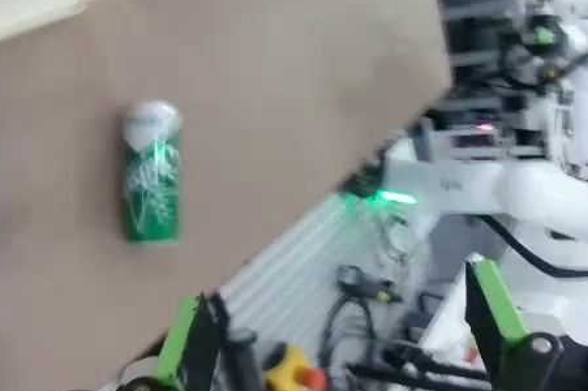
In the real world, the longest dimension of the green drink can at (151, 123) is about 5.2 inches.
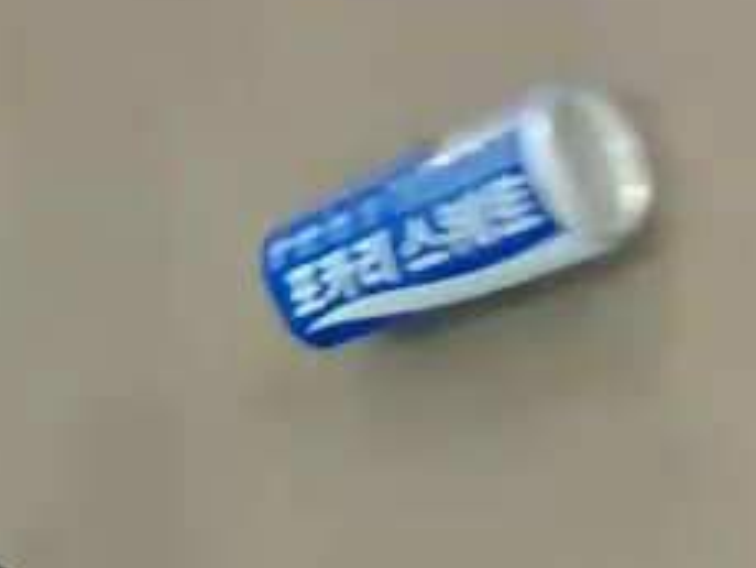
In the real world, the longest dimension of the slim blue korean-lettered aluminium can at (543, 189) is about 5.2 inches.
